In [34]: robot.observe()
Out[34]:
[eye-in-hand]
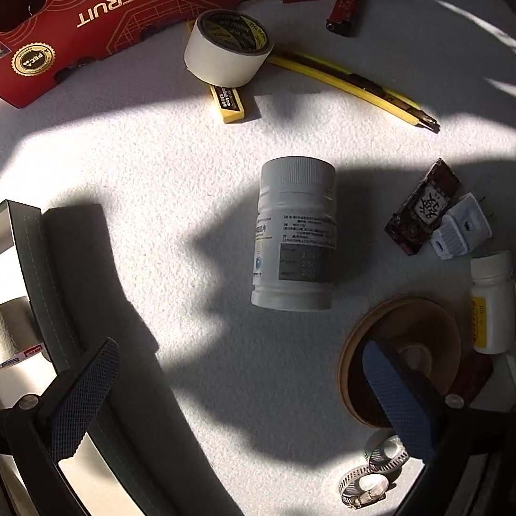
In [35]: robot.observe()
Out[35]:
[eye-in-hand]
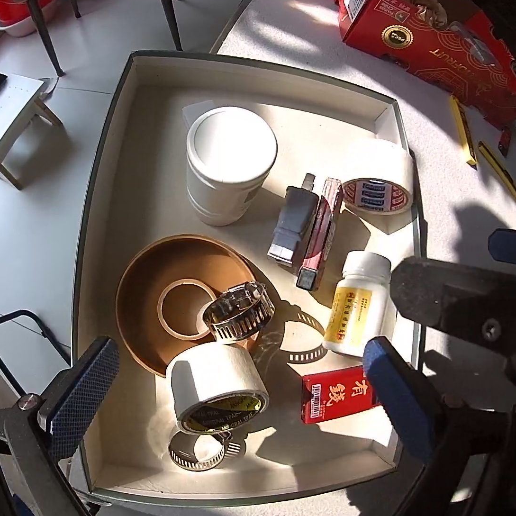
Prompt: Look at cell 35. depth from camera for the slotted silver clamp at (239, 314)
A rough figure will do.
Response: It's about 128 mm away.

